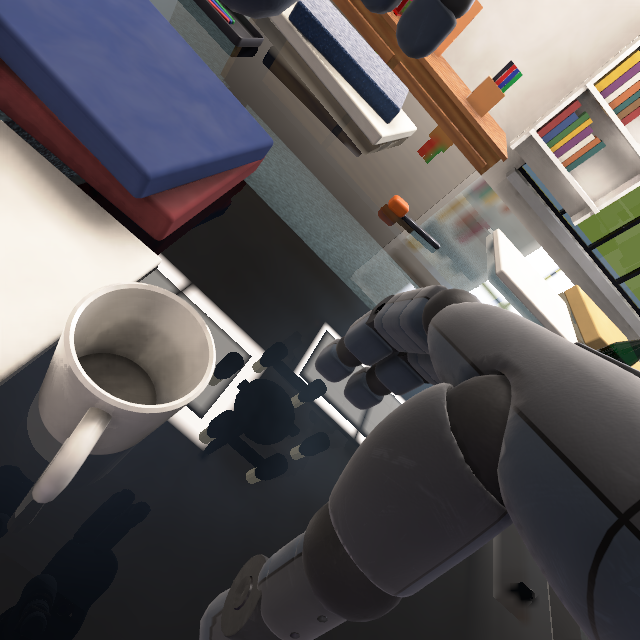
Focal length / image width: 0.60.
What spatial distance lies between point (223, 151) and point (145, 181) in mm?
100

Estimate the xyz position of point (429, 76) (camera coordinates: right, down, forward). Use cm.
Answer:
(50.6, -112.6, 181.8)

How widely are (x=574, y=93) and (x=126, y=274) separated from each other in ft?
11.130

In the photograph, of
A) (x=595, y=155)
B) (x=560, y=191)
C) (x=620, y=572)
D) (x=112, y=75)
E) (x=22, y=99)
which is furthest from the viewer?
(x=560, y=191)

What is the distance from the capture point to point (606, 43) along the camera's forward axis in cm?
276.1

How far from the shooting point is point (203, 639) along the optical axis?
9.8 cm

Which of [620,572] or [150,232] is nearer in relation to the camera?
[620,572]

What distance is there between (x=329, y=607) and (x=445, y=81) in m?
2.188

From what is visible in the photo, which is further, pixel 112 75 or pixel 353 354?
pixel 112 75

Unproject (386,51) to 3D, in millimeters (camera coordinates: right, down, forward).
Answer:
(304, -1226, 1795)

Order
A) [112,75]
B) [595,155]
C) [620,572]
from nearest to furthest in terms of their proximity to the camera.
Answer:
[620,572] → [112,75] → [595,155]

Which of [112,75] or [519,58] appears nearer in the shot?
[112,75]

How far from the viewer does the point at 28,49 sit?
284 millimetres

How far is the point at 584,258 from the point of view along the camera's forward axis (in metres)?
3.422

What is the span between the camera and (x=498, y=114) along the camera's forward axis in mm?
3202

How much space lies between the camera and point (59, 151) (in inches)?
12.65

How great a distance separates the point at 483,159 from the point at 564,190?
1691 mm

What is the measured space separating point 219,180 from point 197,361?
231mm

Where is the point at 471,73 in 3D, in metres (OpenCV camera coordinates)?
(1.203, -1.957, 3.121)

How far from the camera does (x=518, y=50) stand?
2947 mm

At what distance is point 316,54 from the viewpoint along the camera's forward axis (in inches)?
32.64

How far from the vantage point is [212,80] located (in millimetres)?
426

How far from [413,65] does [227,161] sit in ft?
6.015
